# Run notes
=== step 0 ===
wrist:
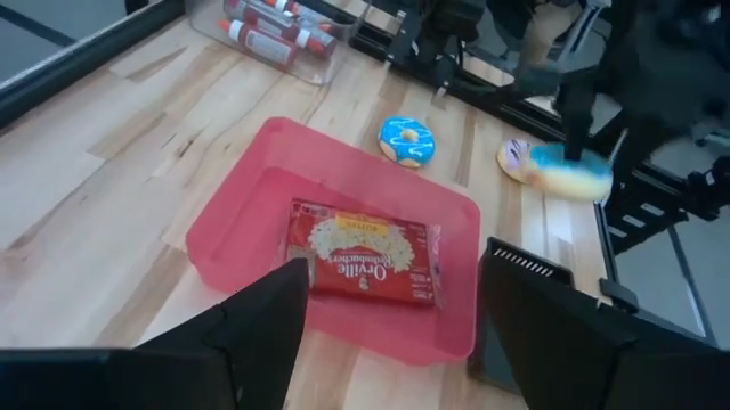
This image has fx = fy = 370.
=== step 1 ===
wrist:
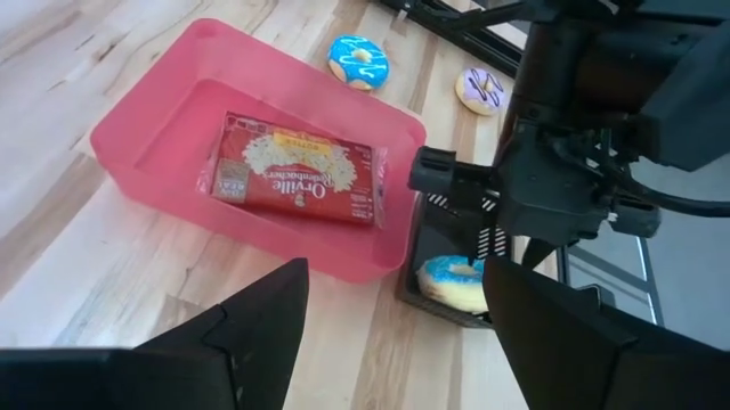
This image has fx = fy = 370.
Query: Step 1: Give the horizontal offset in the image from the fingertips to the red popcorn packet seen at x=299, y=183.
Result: 3.1 inches to the left.
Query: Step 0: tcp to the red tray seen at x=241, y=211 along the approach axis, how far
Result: 10.5 inches.
